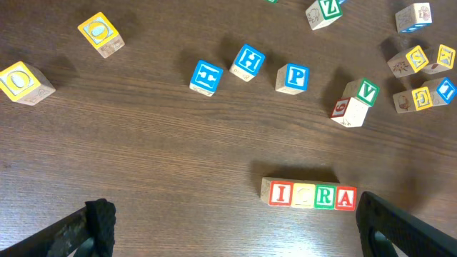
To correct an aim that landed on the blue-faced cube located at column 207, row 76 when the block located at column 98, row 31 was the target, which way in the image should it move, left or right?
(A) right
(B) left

B

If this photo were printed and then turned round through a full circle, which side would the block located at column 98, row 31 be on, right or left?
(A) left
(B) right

A

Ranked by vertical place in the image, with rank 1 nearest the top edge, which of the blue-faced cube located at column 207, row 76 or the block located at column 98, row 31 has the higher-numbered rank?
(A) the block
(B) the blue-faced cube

B

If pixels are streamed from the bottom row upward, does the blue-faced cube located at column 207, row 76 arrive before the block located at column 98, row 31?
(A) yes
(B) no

A

